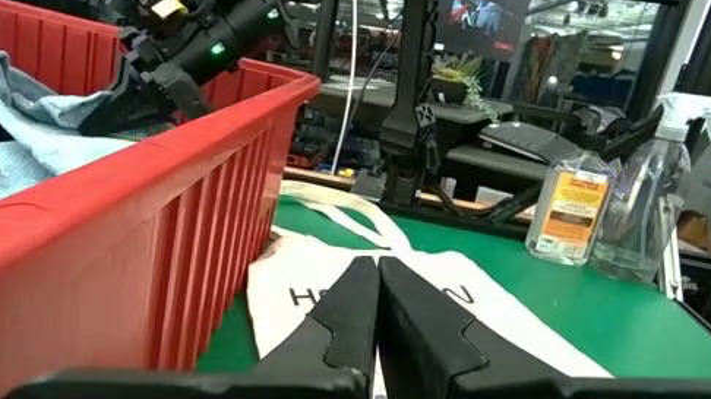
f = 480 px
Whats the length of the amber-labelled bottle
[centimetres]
15.6 cm
